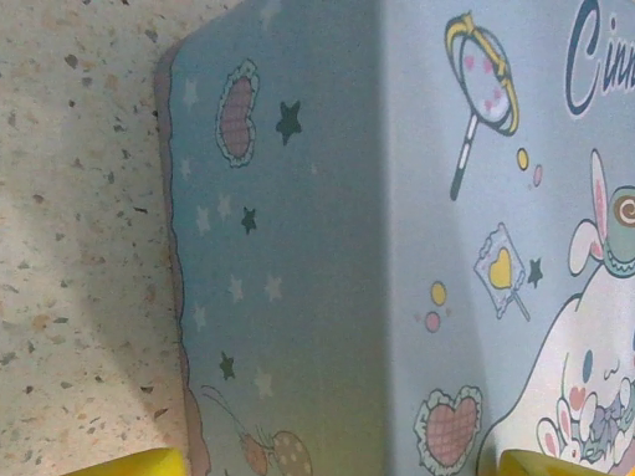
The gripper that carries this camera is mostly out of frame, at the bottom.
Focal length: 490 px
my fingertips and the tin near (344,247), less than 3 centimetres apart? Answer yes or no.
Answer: no
